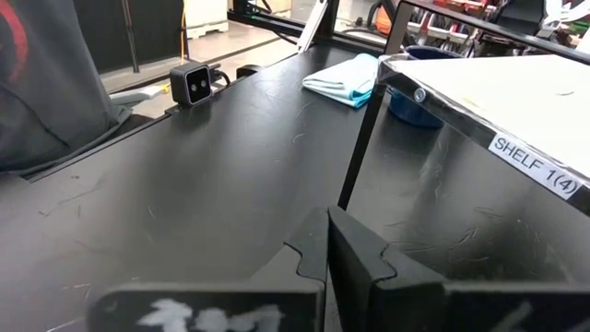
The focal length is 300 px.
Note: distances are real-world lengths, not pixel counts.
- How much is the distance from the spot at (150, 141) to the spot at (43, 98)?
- 148 millimetres.
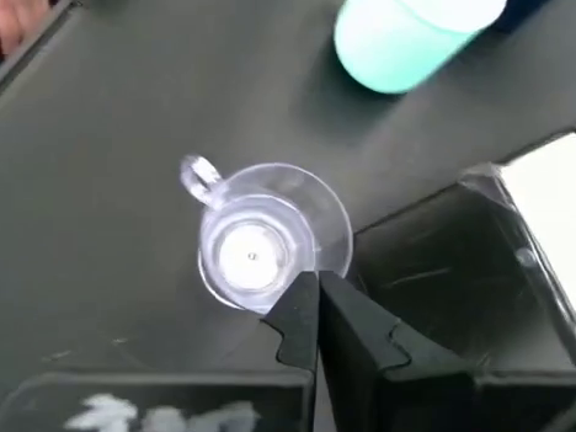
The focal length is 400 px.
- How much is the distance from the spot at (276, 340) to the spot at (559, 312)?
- 139 millimetres.
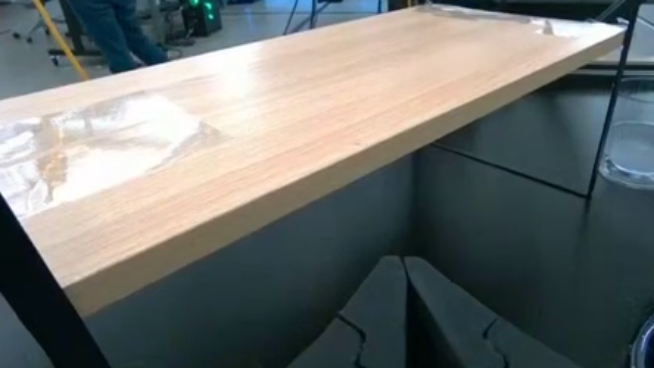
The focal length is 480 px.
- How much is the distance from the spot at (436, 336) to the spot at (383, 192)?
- 370 millimetres.
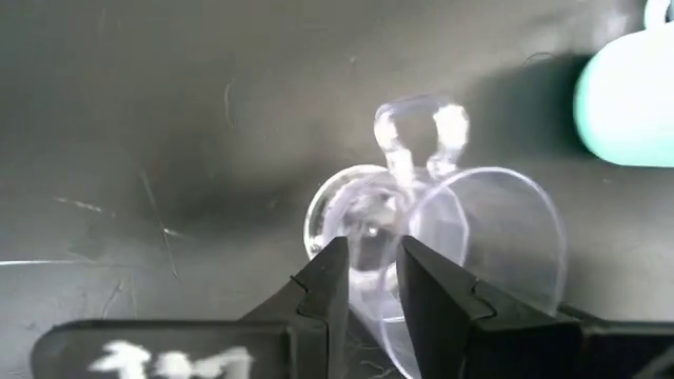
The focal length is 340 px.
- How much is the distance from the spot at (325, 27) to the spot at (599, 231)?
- 267 millimetres.
